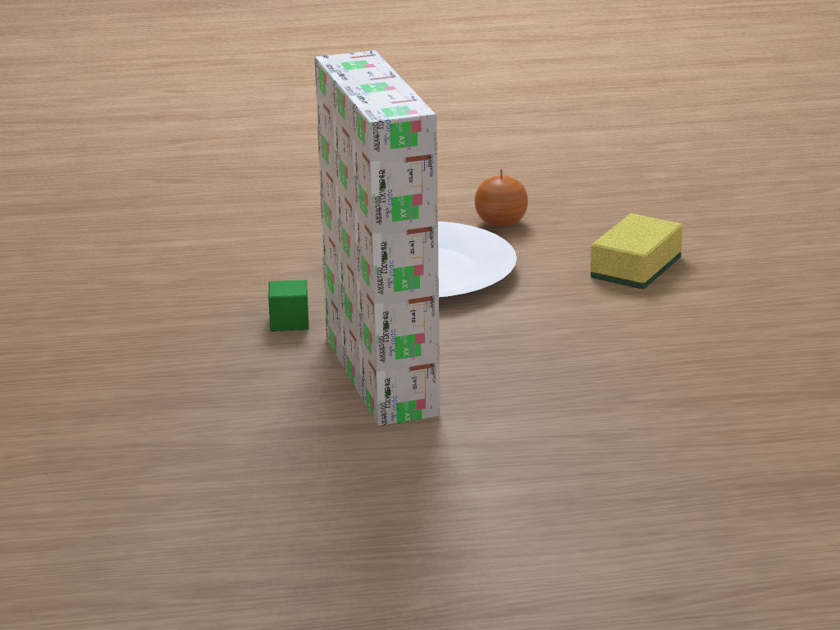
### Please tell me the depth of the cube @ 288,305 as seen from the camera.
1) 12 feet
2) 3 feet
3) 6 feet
3

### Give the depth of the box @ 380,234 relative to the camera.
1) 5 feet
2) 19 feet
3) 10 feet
1

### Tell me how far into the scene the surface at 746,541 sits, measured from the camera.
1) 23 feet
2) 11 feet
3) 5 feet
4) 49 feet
3

